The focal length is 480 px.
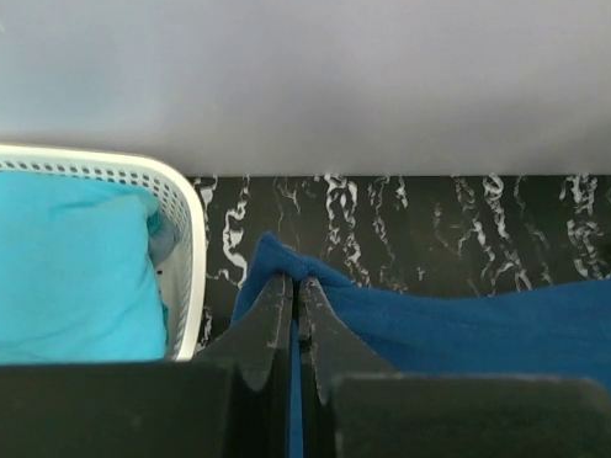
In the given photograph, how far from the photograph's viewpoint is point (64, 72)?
14.63 inches

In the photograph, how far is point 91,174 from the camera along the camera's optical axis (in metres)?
0.473

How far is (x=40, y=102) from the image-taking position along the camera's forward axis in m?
0.403

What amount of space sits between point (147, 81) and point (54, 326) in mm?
227

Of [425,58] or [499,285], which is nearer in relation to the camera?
[425,58]

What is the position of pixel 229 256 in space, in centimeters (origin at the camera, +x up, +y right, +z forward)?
(-3.1, -8.5, 53.8)

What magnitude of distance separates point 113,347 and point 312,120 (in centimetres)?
28.0

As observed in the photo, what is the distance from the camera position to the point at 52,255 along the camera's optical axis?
437 mm

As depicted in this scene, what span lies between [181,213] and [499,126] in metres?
0.353

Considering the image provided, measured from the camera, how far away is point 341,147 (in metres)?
0.533

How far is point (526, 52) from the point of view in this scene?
409mm

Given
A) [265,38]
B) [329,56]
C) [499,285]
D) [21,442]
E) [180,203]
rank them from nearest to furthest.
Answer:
[21,442]
[265,38]
[329,56]
[180,203]
[499,285]

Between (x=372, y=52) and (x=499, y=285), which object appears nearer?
(x=372, y=52)

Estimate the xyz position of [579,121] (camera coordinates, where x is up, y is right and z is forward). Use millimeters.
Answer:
(120, 306, 532)

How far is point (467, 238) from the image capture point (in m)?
0.605

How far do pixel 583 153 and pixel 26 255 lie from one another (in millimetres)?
650

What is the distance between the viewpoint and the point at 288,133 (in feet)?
1.625

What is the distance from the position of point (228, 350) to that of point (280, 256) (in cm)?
6.4

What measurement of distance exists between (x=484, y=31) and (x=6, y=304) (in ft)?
1.526

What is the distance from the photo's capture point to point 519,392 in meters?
0.034

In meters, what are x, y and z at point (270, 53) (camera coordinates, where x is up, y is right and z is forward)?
(0.138, -0.028, 0.376)

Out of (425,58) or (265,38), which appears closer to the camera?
(265,38)

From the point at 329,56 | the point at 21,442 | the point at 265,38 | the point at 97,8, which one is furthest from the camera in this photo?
the point at 329,56
